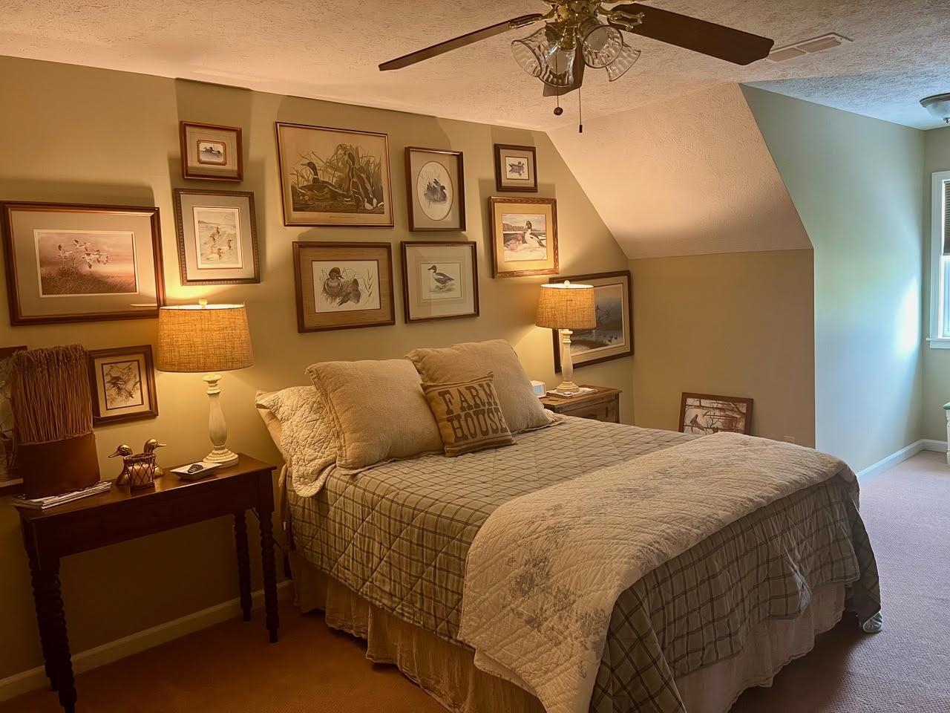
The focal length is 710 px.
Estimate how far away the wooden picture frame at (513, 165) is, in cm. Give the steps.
Endpoints: (515, 145), (515, 192)
Actual size ~ 29.1 cm
Size in pixels = 192 - 145 = 47 px
Depth = focal length * actual size / size in pixels = 710 * 29.1 / 47 = 439.6 cm
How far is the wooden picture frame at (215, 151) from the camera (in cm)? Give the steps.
Endpoints: (181, 151), (242, 151)
Actual size ~ 27.0 cm
Size in pixels = 242 - 181 = 61 px
Depth = focal length * actual size / size in pixels = 710 * 27.0 / 61 = 314.3 cm
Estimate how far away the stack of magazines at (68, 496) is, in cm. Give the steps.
Endpoints: (13, 505), (111, 486)
Actual size ~ 35.1 cm
Size in pixels = sqrt((111 - 13)**2 + (505 - 486)**2) = 100 px
Depth = focal length * actual size / size in pixels = 710 * 35.1 / 100 = 249.2 cm
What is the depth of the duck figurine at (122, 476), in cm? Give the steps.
Endpoints: (124, 444), (116, 484)
Actual size ~ 15.9 cm
Size in pixels = sqrt((124 - 116)**2 + (484 - 444)**2) = 41 px
Depth = focal length * actual size / size in pixels = 710 * 15.9 / 41 = 275.3 cm
